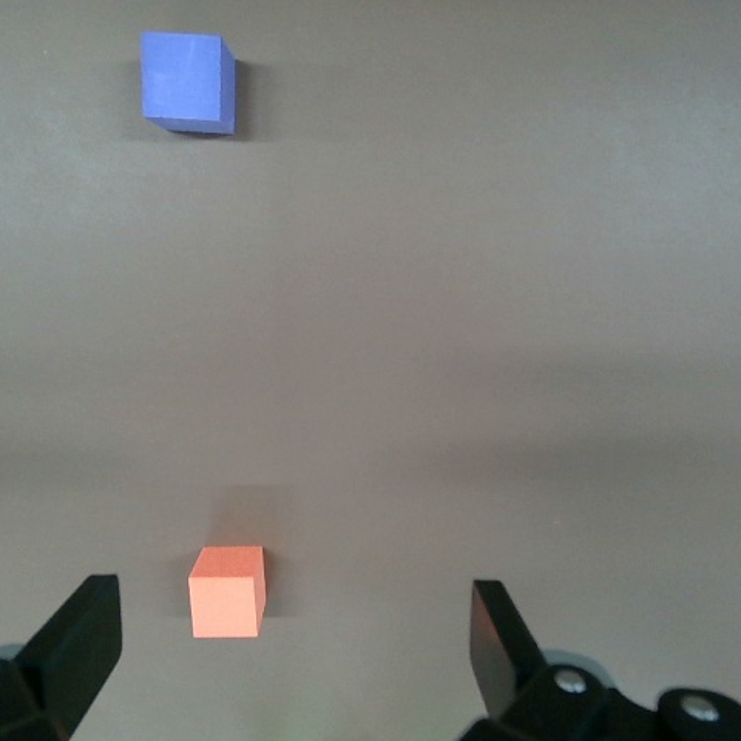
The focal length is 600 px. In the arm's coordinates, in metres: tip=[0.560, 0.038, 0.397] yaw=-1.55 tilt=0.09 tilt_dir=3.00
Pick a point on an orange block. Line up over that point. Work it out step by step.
Orange block: at (229, 571)
Going straight down, the gripper lands at: (330, 351)
Offset right in the image ≈ -0.095 m
Offset up in the image ≈ -0.198 m
Image right, in the arm's axes = (cos(yaw), sin(yaw)) = (cos(-1.55), sin(-1.55)) = (0.021, -1.000)
Image up, in the arm's axes = (-sin(yaw), cos(yaw)) = (1.000, 0.021)
Move = offset right × image right + offset up × image up = -0.095 × (0.021, -1.000) + (-0.198) × (1.000, 0.021) = (-0.200, 0.091) m
Goal = tip + move = (0.560, 0.038) + (-0.200, 0.091) = (0.360, 0.129) m
Distance to move = √((-0.200)² + 0.091²) = 0.220 m
Lined up already (within 0.02 m)? 0.220 ≥ 0.02, so no
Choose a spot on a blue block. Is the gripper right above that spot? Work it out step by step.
Blue block: at (187, 68)
Going straight down, the gripper lands at: (330, 351)
Offset right in the image ≈ -0.102 m
Offset up in the image ≈ 0.228 m
Image right, in the arm's axes = (cos(yaw), sin(yaw)) = (cos(-1.55), sin(-1.55)) = (0.021, -1.000)
Image up, in the arm's axes = (-sin(yaw), cos(yaw)) = (1.000, 0.021)
Move = offset right × image right + offset up × image up = -0.102 × (0.021, -1.000) + 0.228 × (1.000, 0.021) = (0.226, 0.107) m
Goal = tip + move = (0.560, 0.038) + (0.226, 0.107) = (0.786, 0.145) m
Distance to move = √(0.226² + 0.107²) = 0.250 m
Lined up (within 0.02 m)? 0.250 ≥ 0.02, so no
